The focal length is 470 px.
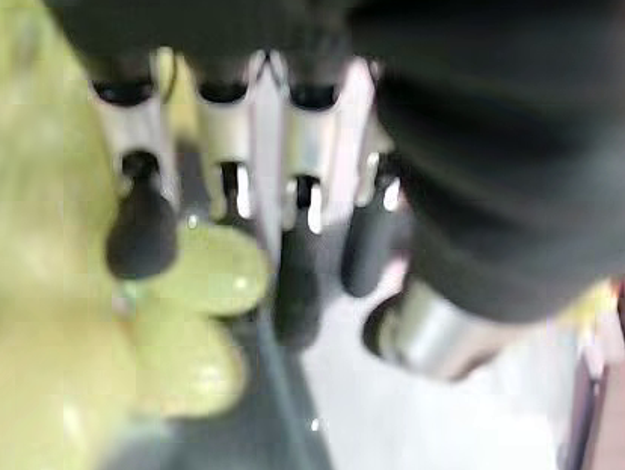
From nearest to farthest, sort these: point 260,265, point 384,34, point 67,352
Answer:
point 384,34 < point 67,352 < point 260,265

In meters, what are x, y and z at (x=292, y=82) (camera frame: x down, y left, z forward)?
(-0.039, 0.006, 0.130)

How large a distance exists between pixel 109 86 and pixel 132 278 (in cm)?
3.8

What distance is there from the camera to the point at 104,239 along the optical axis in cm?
9.5

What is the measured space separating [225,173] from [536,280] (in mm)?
98

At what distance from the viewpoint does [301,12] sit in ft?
0.212

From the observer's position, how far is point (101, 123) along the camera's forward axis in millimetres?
107

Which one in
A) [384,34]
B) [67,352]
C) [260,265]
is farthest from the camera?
[260,265]

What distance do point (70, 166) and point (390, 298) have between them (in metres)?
0.079

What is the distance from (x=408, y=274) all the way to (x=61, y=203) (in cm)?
7.5

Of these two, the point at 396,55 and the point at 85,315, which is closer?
the point at 396,55

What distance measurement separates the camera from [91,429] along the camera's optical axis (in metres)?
0.081

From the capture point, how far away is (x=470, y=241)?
6.6cm

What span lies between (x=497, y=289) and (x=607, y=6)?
0.129ft

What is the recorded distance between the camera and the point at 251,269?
12.5 cm

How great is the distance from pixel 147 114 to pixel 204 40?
1.42 inches

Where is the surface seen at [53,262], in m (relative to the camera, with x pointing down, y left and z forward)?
(0.006, 0.054, 0.094)

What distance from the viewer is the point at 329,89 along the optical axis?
0.132m

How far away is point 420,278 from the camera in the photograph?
86 mm

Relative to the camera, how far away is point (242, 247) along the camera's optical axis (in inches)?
5.01

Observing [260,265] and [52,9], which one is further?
[260,265]

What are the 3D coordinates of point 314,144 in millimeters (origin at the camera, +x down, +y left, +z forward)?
(-26, 0, 142)
